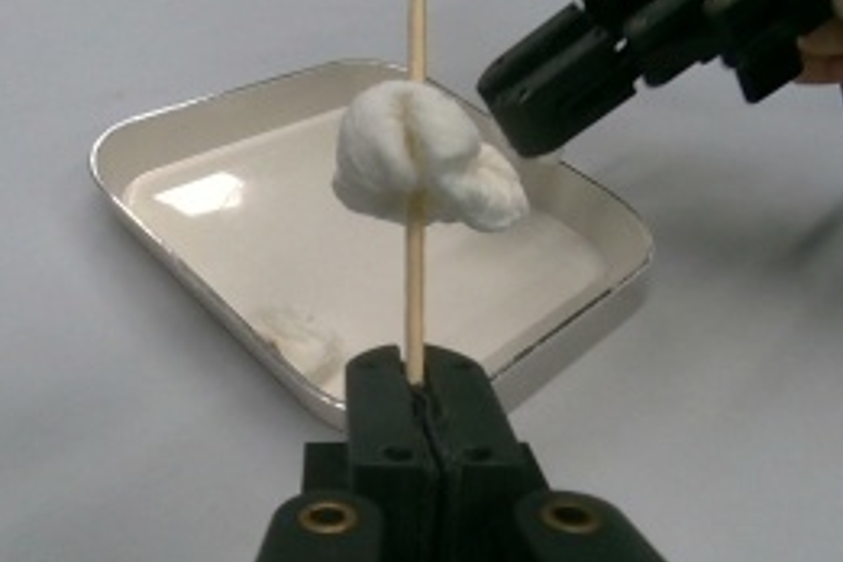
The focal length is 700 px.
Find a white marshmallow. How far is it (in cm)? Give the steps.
Position in the image: (408, 146)
Edges: (429, 217), (439, 92)
Size in pixels = √((439 - 429)² + (217 - 92)²) = 125 px
Actual size ≈ 2.0 cm
Depth = focal length × actual size / size in pixels = 700 × 2.0 / 125 = 11.2 cm
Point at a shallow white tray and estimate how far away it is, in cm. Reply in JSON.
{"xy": [214, 166], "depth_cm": 25.6}
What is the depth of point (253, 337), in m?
0.183
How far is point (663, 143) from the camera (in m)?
0.327
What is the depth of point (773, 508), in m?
0.194
